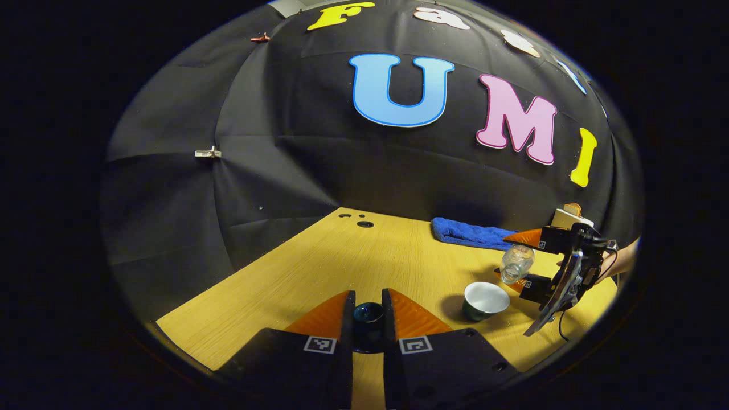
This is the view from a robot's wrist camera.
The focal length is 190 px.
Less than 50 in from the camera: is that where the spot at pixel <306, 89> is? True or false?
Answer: True.
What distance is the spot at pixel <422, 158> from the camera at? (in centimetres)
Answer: 53.8 cm.
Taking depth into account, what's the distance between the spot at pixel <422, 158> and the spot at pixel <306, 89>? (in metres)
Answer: 0.497 m.
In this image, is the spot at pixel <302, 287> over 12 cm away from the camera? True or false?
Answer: True.
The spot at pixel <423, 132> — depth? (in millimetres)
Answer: 494 mm.
